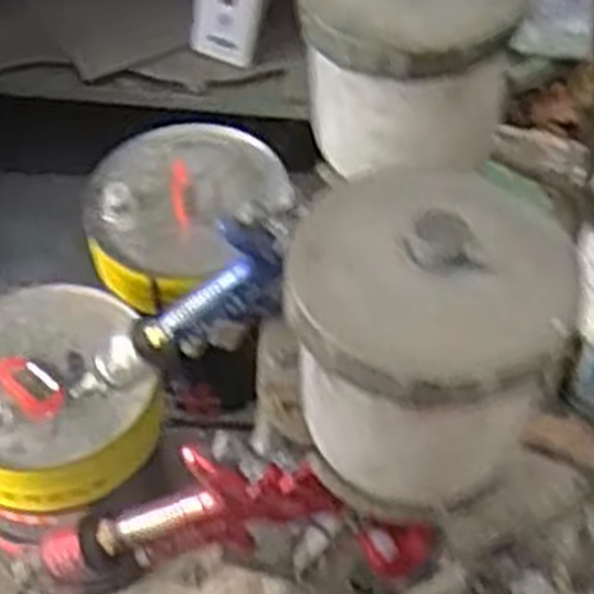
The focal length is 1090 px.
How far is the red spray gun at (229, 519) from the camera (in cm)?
57.4
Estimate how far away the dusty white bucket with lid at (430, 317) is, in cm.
41.5
